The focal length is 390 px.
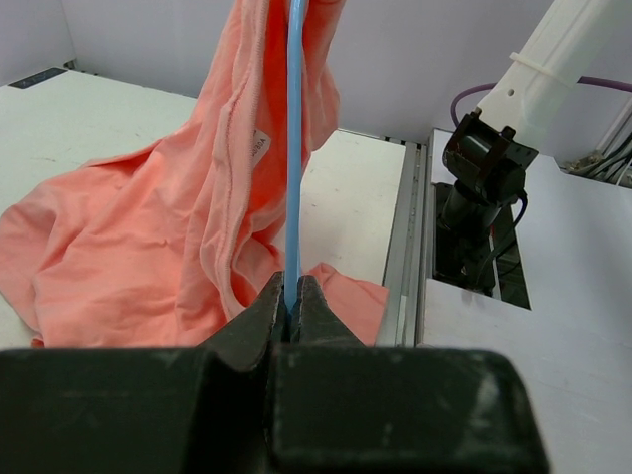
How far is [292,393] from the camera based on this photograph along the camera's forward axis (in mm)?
32

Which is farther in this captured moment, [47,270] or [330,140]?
[330,140]

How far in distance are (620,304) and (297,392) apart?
57.0cm

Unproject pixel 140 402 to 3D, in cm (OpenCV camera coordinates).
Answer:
(-1.4, 1.4, 3.2)

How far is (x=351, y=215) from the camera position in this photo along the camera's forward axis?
0.520 metres

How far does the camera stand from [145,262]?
0.393m

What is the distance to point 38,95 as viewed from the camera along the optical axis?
65.9 cm

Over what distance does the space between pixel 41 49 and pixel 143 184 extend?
51.8 centimetres

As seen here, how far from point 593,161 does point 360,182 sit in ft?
1.426

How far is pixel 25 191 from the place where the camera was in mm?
470

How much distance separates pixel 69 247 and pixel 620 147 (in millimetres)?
813

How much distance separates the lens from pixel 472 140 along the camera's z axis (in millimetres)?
420

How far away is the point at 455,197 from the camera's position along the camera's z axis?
48.4 cm

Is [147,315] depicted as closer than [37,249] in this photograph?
Yes

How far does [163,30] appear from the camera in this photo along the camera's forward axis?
0.737 m

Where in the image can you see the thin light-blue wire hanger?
[293,144]

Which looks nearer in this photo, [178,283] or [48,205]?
[178,283]

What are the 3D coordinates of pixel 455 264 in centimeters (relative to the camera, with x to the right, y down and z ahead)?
(16.6, 3.2, 46.9)
